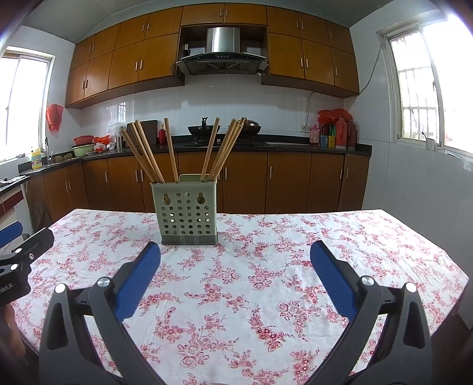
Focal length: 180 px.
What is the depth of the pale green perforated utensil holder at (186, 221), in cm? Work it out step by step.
Real span ~ 15.3 cm
Edges: (183, 174), (185, 244)
Apparent span = sqrt((185 - 183)**2 + (244 - 174)**2) = 70 px
Distance from the camera = focal length * real span / apparent span = 180 * 15.3 / 70 = 39.3 cm
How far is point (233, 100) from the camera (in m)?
1.836
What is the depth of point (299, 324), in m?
0.186
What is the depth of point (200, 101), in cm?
181.8
